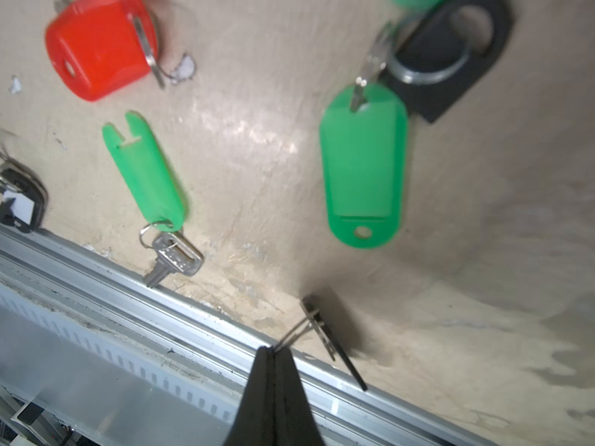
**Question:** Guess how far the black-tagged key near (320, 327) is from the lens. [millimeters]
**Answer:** 117 millimeters.

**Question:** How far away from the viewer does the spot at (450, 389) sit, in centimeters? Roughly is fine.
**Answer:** 12 centimeters.

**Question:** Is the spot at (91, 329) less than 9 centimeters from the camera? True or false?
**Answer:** False.

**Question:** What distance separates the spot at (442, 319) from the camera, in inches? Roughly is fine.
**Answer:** 4 inches.

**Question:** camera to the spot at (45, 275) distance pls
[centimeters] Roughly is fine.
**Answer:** 17 centimeters.

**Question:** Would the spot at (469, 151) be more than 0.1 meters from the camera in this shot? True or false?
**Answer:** False.

